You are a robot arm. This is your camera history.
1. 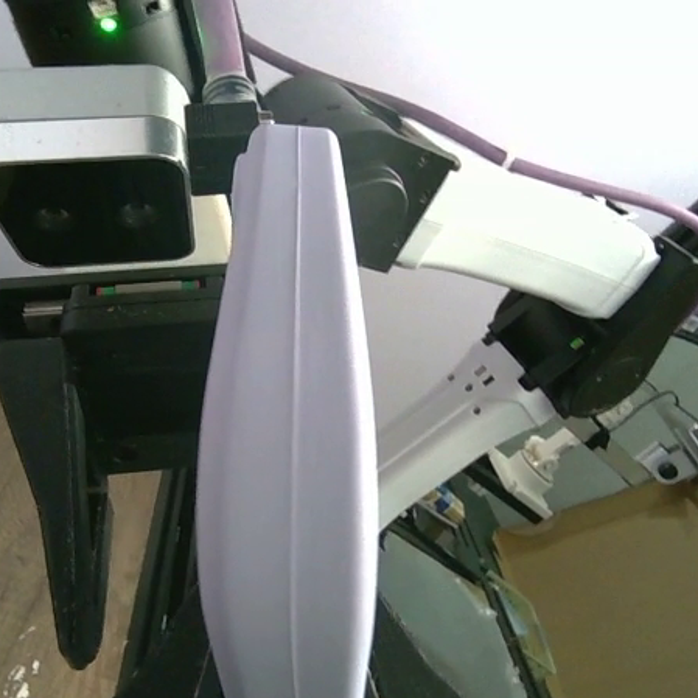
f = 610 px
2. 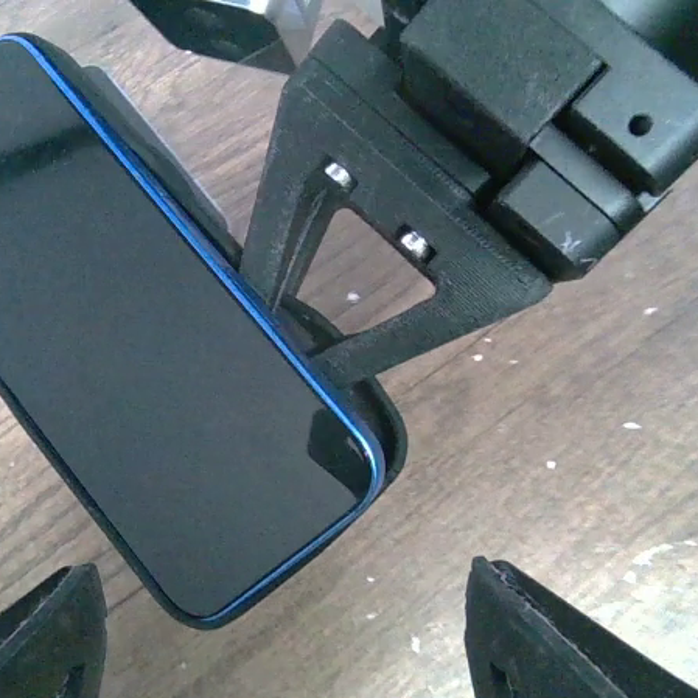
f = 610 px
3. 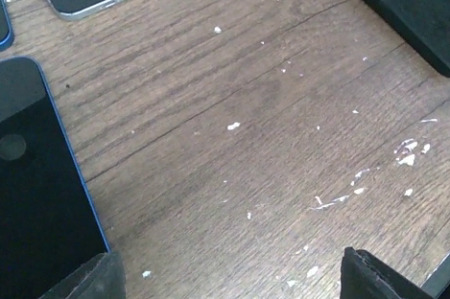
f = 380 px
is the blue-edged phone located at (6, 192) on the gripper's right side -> No.
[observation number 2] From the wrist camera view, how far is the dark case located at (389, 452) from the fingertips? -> Roughly 59 mm.
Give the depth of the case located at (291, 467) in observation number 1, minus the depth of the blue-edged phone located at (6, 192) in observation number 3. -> -146 mm.
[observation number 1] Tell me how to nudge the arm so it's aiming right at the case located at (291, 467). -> 0 mm to the right / 40 mm up.
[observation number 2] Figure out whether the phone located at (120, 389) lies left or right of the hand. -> Left.
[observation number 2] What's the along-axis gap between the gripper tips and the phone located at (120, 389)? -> Roughly 65 mm.
